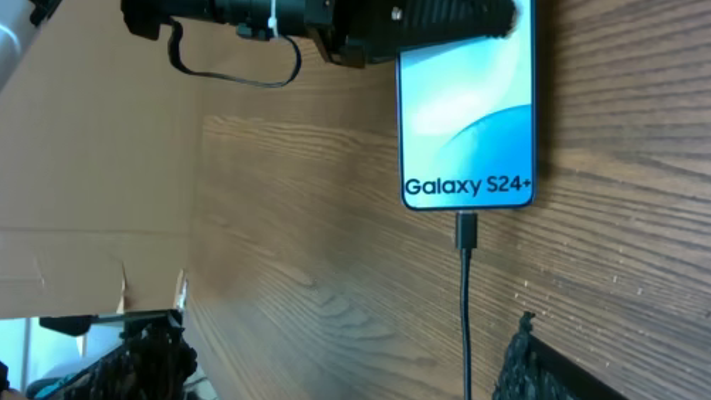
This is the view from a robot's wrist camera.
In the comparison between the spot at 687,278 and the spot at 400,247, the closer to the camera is the spot at 687,278.
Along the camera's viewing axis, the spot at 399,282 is 38 centimetres out.
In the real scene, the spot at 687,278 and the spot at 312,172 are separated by 36 centimetres, point to point.
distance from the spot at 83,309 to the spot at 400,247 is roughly 65 centimetres
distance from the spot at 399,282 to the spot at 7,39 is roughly 30 centimetres
